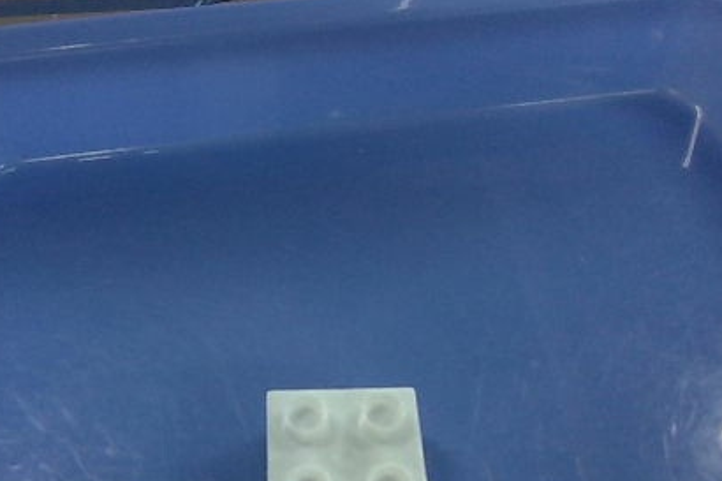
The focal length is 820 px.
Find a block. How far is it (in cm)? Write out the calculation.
Location: (346, 467)
Opposite edges: (268, 464), (423, 461)
Span in pixels = √((423 - 268)² + (464 - 461)²) = 155 px
True span ≈ 3.2 cm
Distance from the camera = focal length · true span / span in pixels = 820 · 3.2 / 155 = 16.9 cm
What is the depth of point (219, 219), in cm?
22.9
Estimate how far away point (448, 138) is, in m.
0.246
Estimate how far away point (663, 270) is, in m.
0.218
